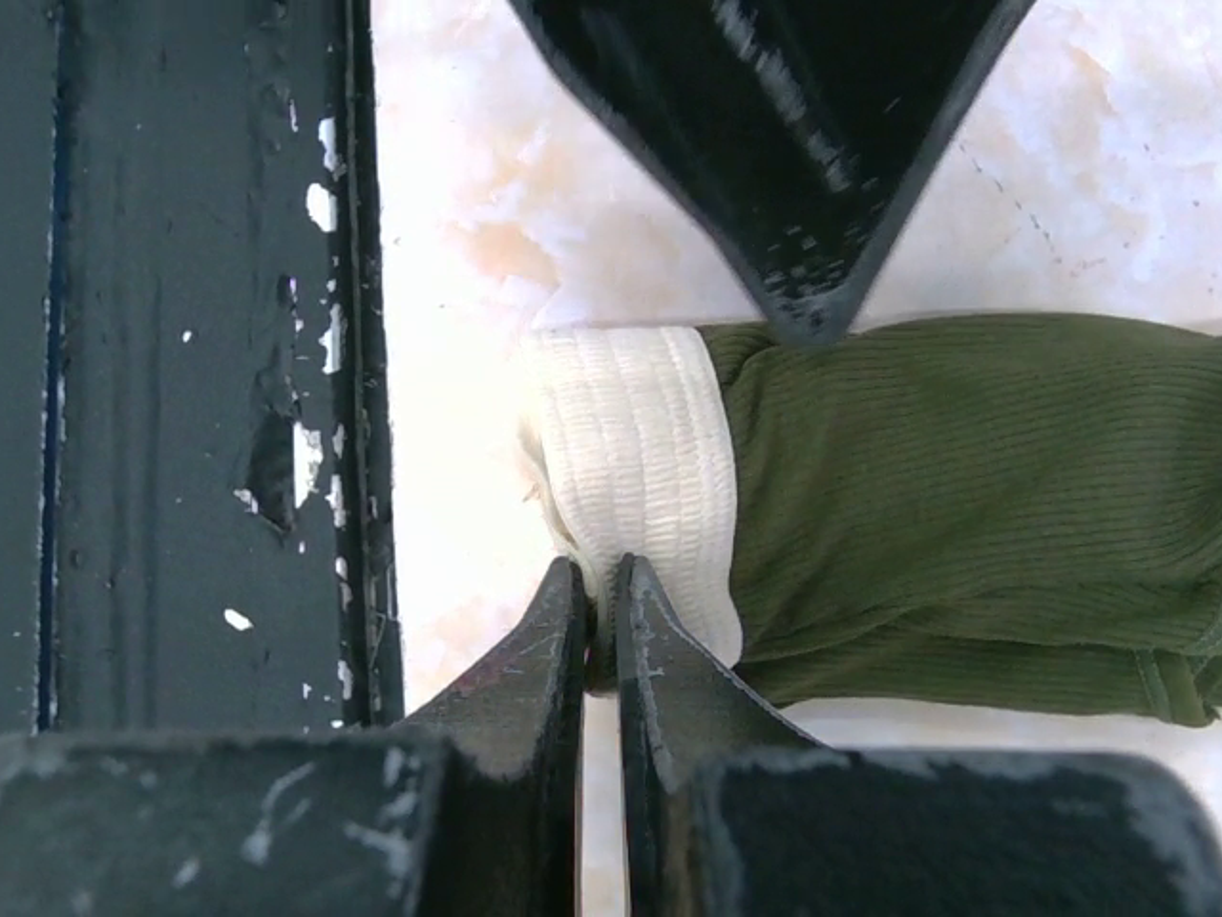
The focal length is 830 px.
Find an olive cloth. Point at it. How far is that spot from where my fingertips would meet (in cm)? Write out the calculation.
Where the fingertips would meet: at (608, 578), depth ~ 14.9 cm
Olive cloth: at (1060, 514), depth ~ 15.9 cm
Forward = object depth - fingertip depth = 15.9 - 14.9 = 1.0 cm
Right of the fingertips ~ 8.7 cm
Down from the fingertips ~ -1.1 cm
Total distance = sqrt(forward**2 + right**2 + down**2) = sqrt(1.0**2 + 8.7**2 + (-1.1)**2) = 8.8 cm
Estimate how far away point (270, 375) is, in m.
0.185
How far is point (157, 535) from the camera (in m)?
0.177
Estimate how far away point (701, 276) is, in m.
0.194
